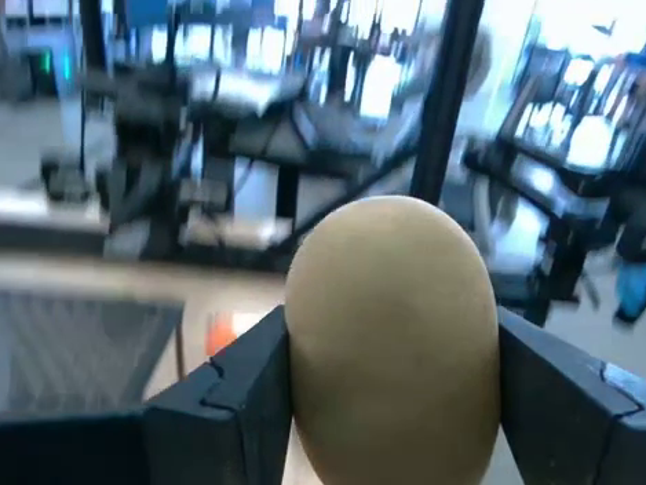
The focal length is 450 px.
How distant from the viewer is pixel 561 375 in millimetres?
68

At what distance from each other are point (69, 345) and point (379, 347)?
297 millimetres

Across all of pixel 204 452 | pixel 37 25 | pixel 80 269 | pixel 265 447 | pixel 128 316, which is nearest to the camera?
pixel 204 452

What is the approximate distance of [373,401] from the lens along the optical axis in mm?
84

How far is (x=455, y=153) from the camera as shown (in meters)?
0.583

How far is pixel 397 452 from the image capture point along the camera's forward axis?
8.4 centimetres

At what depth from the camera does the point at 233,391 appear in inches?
2.59

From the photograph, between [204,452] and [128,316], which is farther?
[128,316]

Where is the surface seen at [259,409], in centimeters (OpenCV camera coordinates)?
(-0.9, 2.5, 6.8)

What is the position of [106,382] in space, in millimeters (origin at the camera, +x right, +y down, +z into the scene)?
(-137, 89, 291)

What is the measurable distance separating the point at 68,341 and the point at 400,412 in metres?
0.301

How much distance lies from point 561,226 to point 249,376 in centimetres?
69.3

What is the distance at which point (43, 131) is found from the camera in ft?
12.512

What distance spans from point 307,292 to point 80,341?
0.941 feet

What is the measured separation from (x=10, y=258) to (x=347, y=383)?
2.436 ft

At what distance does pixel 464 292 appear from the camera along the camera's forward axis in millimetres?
87

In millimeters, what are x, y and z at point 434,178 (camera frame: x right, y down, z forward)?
(150, -86, 592)

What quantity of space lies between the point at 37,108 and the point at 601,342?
16.338 ft

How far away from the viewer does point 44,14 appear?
4.371 m

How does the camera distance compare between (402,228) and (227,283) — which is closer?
(402,228)

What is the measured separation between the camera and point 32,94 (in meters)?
4.518

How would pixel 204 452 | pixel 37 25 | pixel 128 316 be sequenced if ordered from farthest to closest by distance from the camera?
pixel 37 25 → pixel 128 316 → pixel 204 452
